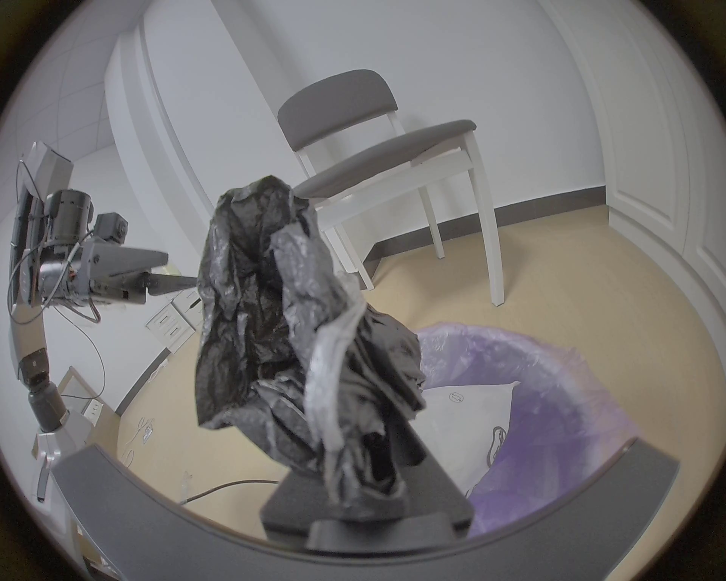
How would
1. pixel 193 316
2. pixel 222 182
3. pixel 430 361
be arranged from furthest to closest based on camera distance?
1. pixel 193 316
2. pixel 222 182
3. pixel 430 361

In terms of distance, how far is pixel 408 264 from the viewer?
85.9 cm

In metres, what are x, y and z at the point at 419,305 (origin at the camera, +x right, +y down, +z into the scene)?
(0.182, 0.046, 0.613)

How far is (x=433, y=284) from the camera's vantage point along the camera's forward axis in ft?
2.174

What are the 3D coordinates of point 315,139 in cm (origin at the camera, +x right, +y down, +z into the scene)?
(-15.8, -50.1, 54.2)

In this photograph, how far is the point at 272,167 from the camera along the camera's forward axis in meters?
0.656

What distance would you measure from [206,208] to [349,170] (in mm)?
1047

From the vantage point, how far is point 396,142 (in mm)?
265

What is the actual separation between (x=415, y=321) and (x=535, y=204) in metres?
0.775

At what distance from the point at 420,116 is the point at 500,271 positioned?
692 millimetres

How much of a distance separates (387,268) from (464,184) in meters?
0.516

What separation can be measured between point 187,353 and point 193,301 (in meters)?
0.761

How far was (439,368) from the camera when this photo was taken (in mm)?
175

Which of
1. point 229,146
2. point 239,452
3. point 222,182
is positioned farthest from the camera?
point 222,182

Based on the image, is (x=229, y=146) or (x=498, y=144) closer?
(x=498, y=144)

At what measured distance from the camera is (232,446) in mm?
422

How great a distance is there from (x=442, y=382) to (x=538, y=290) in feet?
1.560

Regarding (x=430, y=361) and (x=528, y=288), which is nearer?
(x=430, y=361)

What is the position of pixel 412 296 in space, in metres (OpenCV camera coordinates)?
(0.172, 0.020, 0.664)

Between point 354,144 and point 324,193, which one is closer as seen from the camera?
point 324,193

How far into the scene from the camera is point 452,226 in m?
0.838

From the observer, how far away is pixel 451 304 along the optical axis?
1.794ft

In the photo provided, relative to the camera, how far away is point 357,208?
0.327 m
